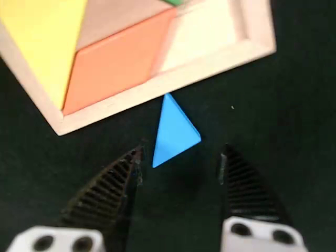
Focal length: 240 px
[INFO] the spot at column 155, row 207 distance from lens: 0.17 metres.
[INFO] nearer of the spot at column 39, row 239 and the blue triangle @ column 173, row 131: The spot at column 39, row 239.
[INFO] d(the spot at column 323, row 225, the blue triangle @ column 173, row 131): 0.15 metres.
[INFO] the spot at column 323, row 225 distance from lens: 0.19 metres.
[INFO] the spot at column 310, row 164 distance to camera: 0.16 metres.
[INFO] distance from the spot at column 310, row 164 to the spot at column 39, row 239: 0.16 metres.
[INFO] camera-to-spot at column 9, row 155 distance: 0.15 metres.
